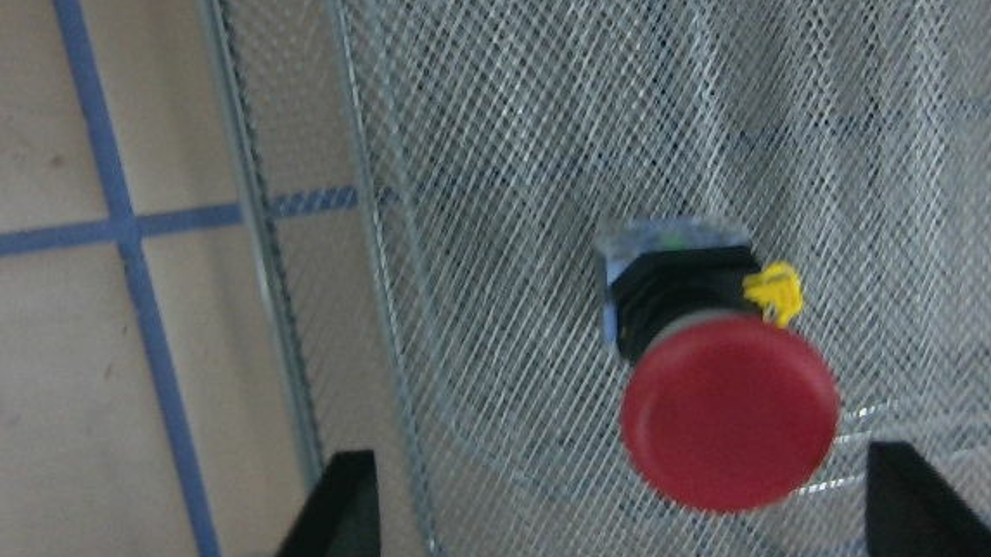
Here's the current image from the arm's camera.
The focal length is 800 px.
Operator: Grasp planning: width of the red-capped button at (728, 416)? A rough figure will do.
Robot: 4cm.
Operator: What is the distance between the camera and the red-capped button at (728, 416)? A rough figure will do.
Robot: 14cm.
